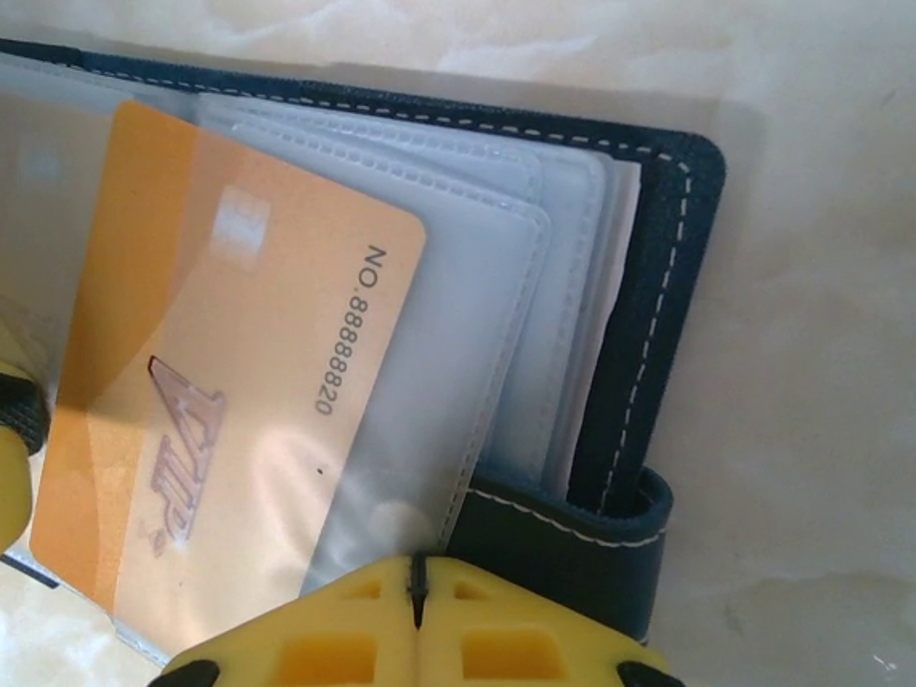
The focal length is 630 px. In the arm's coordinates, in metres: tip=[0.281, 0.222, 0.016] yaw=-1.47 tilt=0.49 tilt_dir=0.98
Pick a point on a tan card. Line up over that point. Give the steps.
Tan card: pixel (244, 289)
Going straight down, the gripper lands at: (440, 568)
Gap right in the image: about -0.025 m
Gap up in the image: about 0.045 m
Image right, in the arm's axes = (cos(yaw), sin(yaw)) = (cos(-1.47), sin(-1.47)) = (0.101, -0.995)
Image up, in the arm's axes = (-sin(yaw), cos(yaw)) = (0.995, 0.101)
Move = gap right * image right + gap up * image up = -0.025 * (0.101, -0.995) + 0.045 * (0.995, 0.101) = (0.042, 0.029) m
New position = tip + move = (0.281, 0.222) + (0.042, 0.029) = (0.323, 0.251) m
Length of the move = sqrt(0.042^2 + 0.029^2) = 0.051 m
Lined up before the move (within 0.02 m)? 0.051 >= 0.02, so no
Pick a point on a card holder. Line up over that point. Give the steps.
Card holder: pixel (586, 548)
Going straight down, the gripper lands at: (440, 568)
Gap right in the image: about 0.024 m
Gap up in the image: about 0.014 m
Image right, in the arm's axes = (cos(yaw), sin(yaw)) = (cos(-1.47), sin(-1.47)) = (0.101, -0.995)
Image up, in the arm's axes = (-sin(yaw), cos(yaw)) = (0.995, 0.101)
Move = gap right * image right + gap up * image up = 0.024 * (0.101, -0.995) + 0.014 * (0.995, 0.101) = (0.016, -0.022) m
New position = tip + move = (0.281, 0.222) + (0.016, -0.022) = (0.297, 0.200) m
Length of the move = sqrt(0.016^2 + (-0.022)^2) = 0.027 m
Lined up before the move (within 0.02 m)? 0.027 >= 0.02, so no
